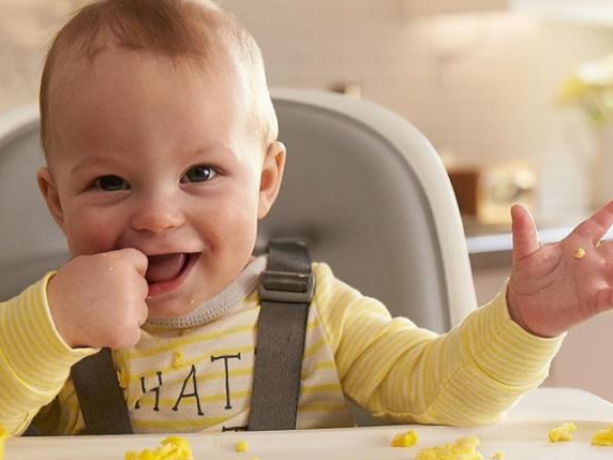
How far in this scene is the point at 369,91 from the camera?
11.7 ft

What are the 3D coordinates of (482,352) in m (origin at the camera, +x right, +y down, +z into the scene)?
(0.13, 0.09, 0.97)

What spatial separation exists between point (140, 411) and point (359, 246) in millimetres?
316

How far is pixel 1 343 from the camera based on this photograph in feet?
3.01

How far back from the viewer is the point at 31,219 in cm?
131

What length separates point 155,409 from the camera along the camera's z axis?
1.12 metres

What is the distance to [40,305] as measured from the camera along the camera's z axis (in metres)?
0.89

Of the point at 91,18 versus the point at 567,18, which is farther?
the point at 567,18

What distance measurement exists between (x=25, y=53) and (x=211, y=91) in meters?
1.86

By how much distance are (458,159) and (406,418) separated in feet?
9.18

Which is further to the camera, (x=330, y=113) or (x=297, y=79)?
(x=297, y=79)

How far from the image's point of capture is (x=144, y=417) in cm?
112

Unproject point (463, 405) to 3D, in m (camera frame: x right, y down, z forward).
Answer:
(0.11, 0.13, 0.97)

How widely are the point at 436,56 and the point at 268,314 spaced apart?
8.91 ft

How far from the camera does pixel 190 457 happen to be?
0.80 metres

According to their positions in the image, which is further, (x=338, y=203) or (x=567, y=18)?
(x=567, y=18)

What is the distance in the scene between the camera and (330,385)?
1.14 m

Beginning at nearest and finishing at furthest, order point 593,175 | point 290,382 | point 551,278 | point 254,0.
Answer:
1. point 551,278
2. point 290,382
3. point 254,0
4. point 593,175

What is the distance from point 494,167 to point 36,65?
1.41 m

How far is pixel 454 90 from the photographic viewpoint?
3827 mm

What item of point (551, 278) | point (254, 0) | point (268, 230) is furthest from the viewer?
point (254, 0)

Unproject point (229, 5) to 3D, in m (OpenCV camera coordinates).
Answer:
(-0.18, -0.53, 3.21)

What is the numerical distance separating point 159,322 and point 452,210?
336 mm
